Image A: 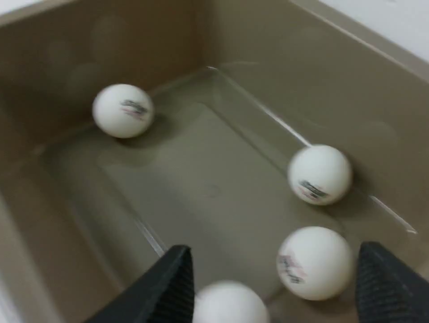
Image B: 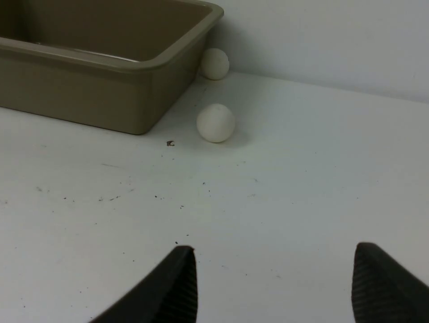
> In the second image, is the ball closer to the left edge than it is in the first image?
no
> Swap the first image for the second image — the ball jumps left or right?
right
